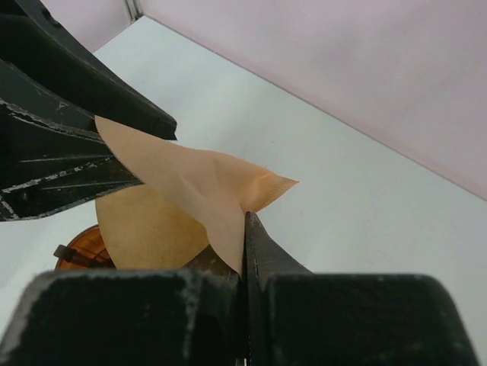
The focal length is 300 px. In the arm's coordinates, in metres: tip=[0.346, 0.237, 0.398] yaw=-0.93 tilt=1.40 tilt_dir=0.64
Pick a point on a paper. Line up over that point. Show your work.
Paper: pixel (210, 187)
Where the gripper would land: (242, 309)
Error right in the picture: about -0.017 m
Error up in the picture: about 0.008 m
Picture right, in the arm's axes = (cos(yaw), sin(yaw)) = (cos(-0.93), sin(-0.93)) = (0.598, -0.802)
Picture up, in the arm's axes = (-sin(yaw), cos(yaw)) = (0.802, 0.598)
Move = error right * picture right + error up * picture up = -0.017 * (0.598, -0.802) + 0.008 * (0.802, 0.598) = (-0.004, 0.018) m
New position = tip + move = (0.346, 0.237) + (-0.004, 0.018) = (0.342, 0.255) m
Length of the move = sqrt((-0.004)^2 + 0.018^2) = 0.018 m
Lined up before moving (within 0.02 m)? 0.018 < 0.02, so yes
